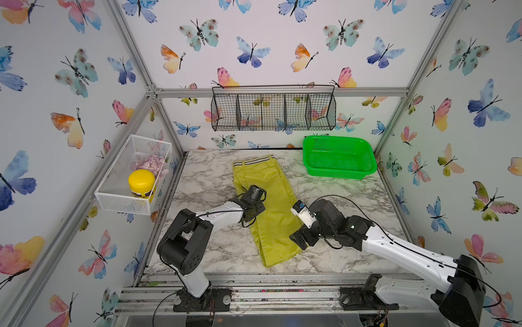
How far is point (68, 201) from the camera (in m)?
0.571
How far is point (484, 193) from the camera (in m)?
0.628
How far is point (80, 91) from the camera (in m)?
0.631
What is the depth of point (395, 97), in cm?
99.9
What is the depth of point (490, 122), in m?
0.610
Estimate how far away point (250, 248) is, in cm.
87.9
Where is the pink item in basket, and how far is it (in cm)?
(156, 164), 70.1 cm
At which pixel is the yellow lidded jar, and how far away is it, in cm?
(141, 182), 64.3 cm
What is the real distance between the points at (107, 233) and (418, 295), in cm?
97.1
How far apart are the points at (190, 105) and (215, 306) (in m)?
0.886
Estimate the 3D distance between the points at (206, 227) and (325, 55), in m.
0.820
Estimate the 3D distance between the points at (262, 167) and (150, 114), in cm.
60.8
